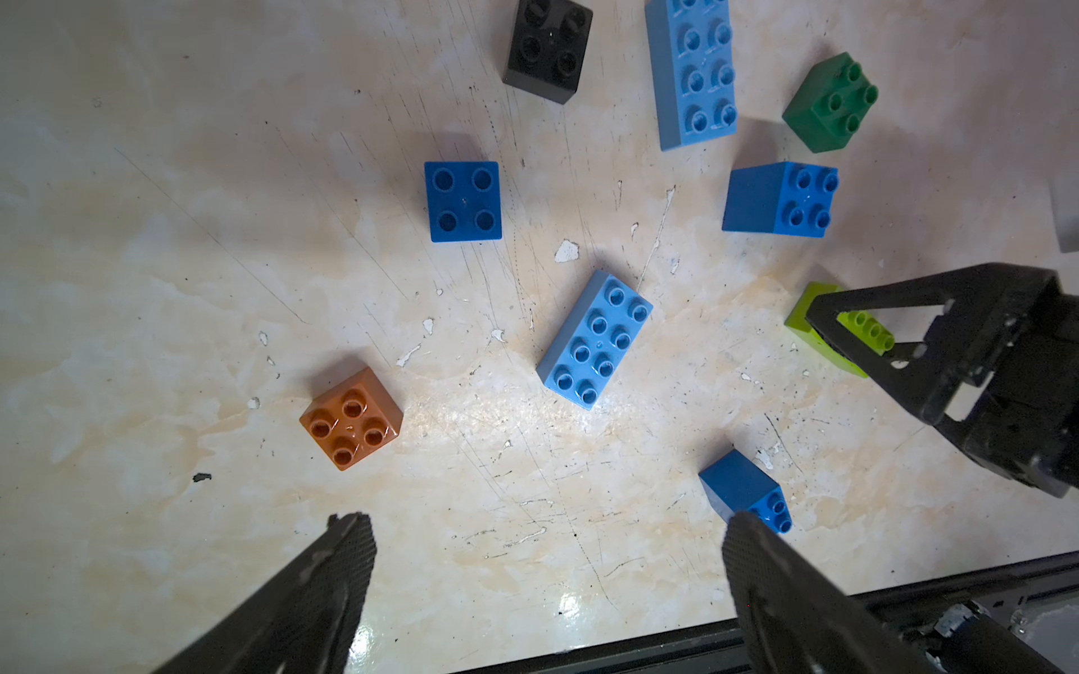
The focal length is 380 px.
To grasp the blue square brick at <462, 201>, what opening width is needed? roughly 1.2 inches
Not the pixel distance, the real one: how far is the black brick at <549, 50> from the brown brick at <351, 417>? Roughly 6.7 inches.
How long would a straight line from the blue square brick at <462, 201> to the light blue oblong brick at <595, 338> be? About 3.5 inches, straight-line.
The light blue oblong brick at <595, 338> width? Around 1.4 inches across.
